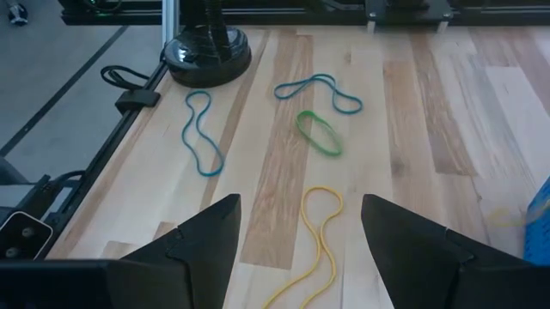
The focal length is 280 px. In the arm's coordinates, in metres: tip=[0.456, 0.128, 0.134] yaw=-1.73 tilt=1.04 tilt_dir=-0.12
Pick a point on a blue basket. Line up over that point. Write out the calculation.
Blue basket: at (534, 232)
Where the gripper would land: (301, 294)
Gap right in the picture ≈ 0.182 m
Gap up in the picture ≈ 0.036 m
Picture right, in the arm's axes = (cos(yaw), sin(yaw)) = (cos(-1.73), sin(-1.73)) = (-0.159, -0.987)
Picture up, in the arm's axes = (-sin(yaw), cos(yaw)) = (0.987, -0.159)
Move = gap right · picture right + gap up · picture up = 0.182 · (-0.159, -0.987) + 0.036 · (0.987, -0.159) = (0.007, -0.185) m
New position = tip + move = (0.456, 0.128) + (0.007, -0.185) = (0.463, -0.057) m
Distance to move = √(0.007² + (-0.185)²) = 0.185 m
Lined up already (within 0.02 m)? 0.185 ≥ 0.02, so no
